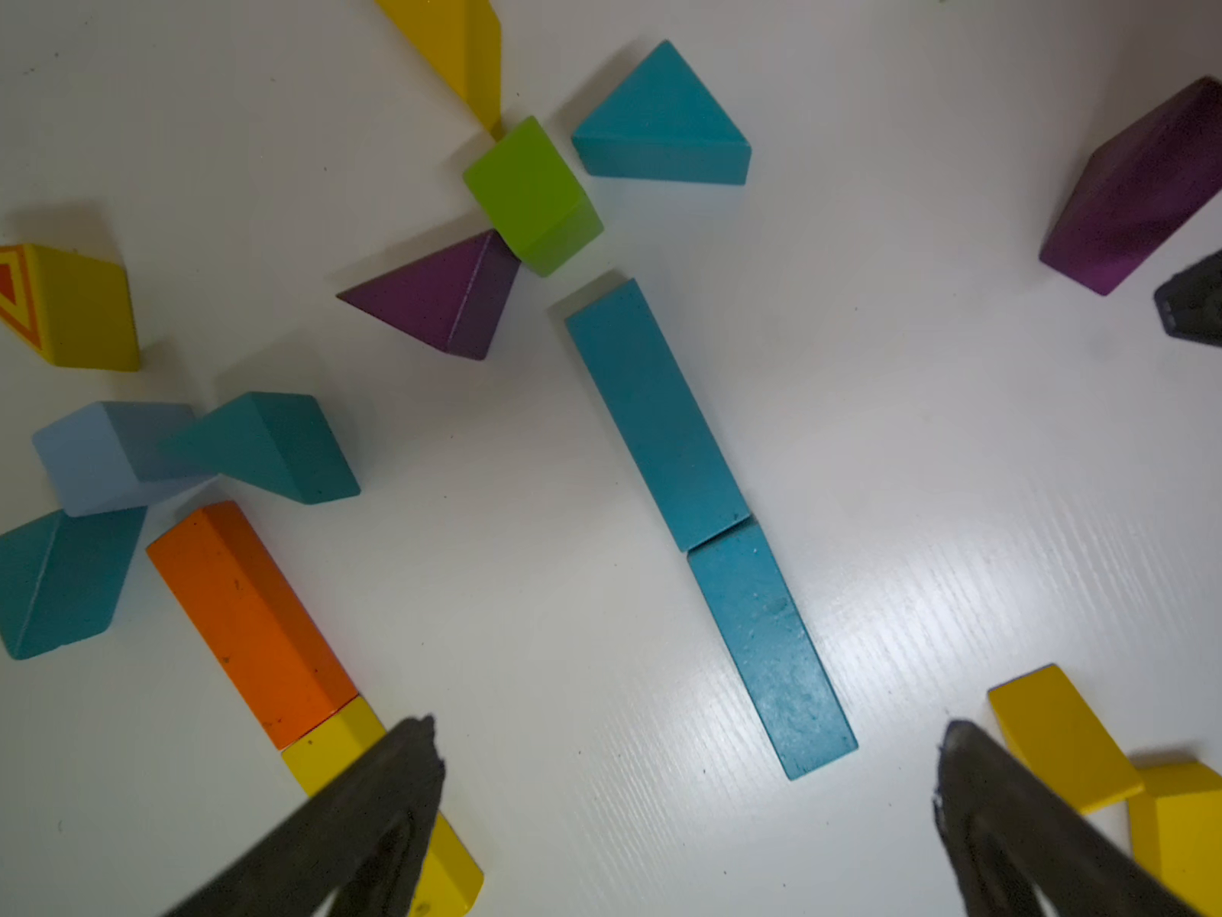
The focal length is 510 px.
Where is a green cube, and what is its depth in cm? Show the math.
Position in the image: (523, 183)
Endpoints: (495, 226), (572, 173)
Span in the image = sqrt((572 - 495)**2 + (226 - 173)**2) = 93 px
Actual span ~ 2.9 cm
Distance = focal length * actual span / span in the image = 510 * 2.9 / 93 = 15.9 cm
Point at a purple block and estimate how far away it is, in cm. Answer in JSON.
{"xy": [1159, 170], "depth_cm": 14.8}
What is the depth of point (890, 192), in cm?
18.7
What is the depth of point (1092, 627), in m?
0.20
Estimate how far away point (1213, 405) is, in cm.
19.0
